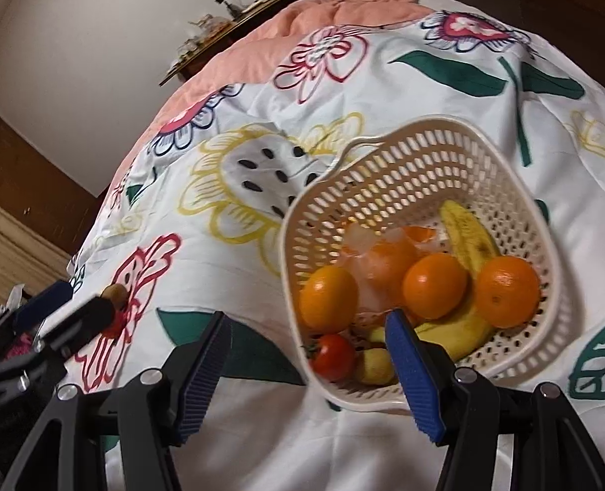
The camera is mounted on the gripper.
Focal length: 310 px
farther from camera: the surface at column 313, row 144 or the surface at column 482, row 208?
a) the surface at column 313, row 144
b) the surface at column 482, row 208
a)
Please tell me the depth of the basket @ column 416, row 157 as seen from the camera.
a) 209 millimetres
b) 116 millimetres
a)
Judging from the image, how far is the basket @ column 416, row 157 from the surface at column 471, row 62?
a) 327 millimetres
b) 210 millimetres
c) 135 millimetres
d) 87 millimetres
b)
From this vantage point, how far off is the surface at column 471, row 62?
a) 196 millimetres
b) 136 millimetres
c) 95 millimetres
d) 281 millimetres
d)
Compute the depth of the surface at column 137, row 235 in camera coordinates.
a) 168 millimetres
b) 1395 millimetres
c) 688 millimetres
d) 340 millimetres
d)
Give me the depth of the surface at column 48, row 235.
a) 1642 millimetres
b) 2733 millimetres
b)
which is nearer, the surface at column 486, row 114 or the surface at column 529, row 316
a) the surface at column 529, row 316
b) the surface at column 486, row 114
a)
